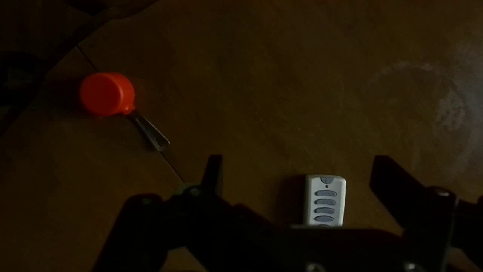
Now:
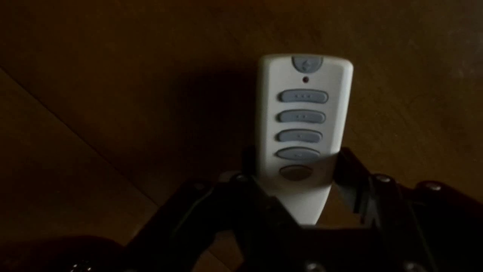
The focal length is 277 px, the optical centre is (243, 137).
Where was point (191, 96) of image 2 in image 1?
[269, 194]
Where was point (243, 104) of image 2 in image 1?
[295, 199]
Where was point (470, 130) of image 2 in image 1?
hidden
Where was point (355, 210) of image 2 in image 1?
on the gripper
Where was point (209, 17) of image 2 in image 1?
[284, 159]
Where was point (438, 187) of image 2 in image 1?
on the gripper
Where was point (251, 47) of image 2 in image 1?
[302, 173]
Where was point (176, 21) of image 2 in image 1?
[268, 160]
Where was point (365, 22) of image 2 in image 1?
[355, 166]
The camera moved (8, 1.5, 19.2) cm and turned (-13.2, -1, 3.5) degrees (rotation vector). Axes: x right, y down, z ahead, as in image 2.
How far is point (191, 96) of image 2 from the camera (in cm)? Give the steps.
Same point in image 1: (269, 194)
Lens distortion: small
Without the rotation = (269, 194) rotated by (13.2, 1, -3.5) degrees = (275, 128)
Disparity in x = 275 - 191 = 84 px
Pixels from centre = 275 - 243 = 32 px
Depth = (focal length * move right - pixels from centre * move ahead) / disparity = (277 * 8 - 32 * 19.2) / 84 = (2216 - 614.4) / 84 = 1601.6 / 84 = 19.1 cm
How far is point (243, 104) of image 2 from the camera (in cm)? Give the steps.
Same point in image 1: (295, 199)
Lens distortion: small
Without the rotation = (295, 199) rotated by (13.2, 1, -3.5) degrees = (300, 131)
Disparity in x = 300 - 243 = 57 px
Pixels from centre = 300 - 243 = 57 px
Depth = (focal length * move right - pixels from centre * move ahead) / disparity = (277 * 8 - 57 * 19.2) / 57 = (2216 - 1094.4) / 57 = 1121.6 / 57 = 19.7 cm
